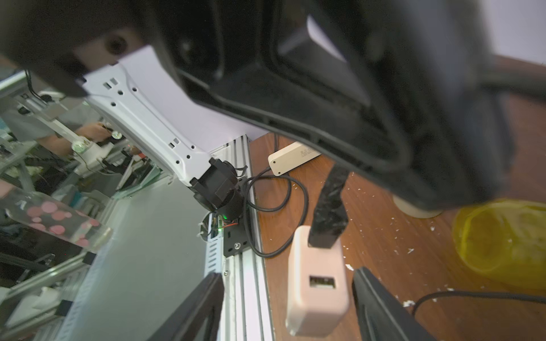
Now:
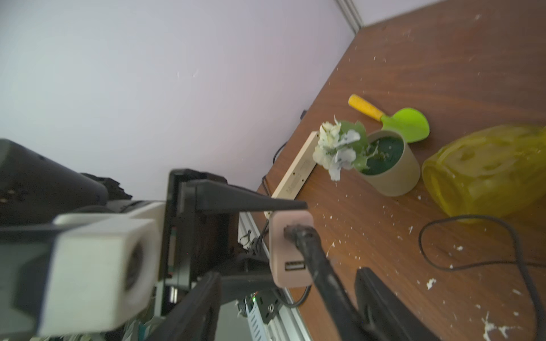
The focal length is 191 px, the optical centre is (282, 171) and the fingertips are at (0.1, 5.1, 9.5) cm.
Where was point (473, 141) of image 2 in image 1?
[535, 212]
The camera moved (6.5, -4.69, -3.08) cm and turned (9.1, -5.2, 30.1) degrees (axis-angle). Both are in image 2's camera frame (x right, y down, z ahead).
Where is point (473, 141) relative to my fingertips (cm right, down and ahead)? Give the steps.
Match in image 1: (535, 212)
Lens distortion: small
With the camera's turn undone = (535, 212) rotated by (-9.1, 5.2, -30.1) degrees = (578, 94)
Disparity in x = 578 - 473 = 105 px
Pixels from centre = 578 - 282 = 296 px
Depth = (focal length × move right - pixels from centre × move ahead) / disparity = (191 × 6.5 - 296 × (-3.08)) / 105 = (1241.5 - (-911.68)) / 105 = 2153.18 / 105 = 20.5 cm
Right of the camera ≈ 20.5 cm
Down from the camera ≈ -3.0 cm
Offset = (right, down, depth) - fingertips = (20.5, -3.0, 20.5) - (0.1, 5.1, 9.5) = (20.4, -8.1, 11.0) cm
Between the fingers? no
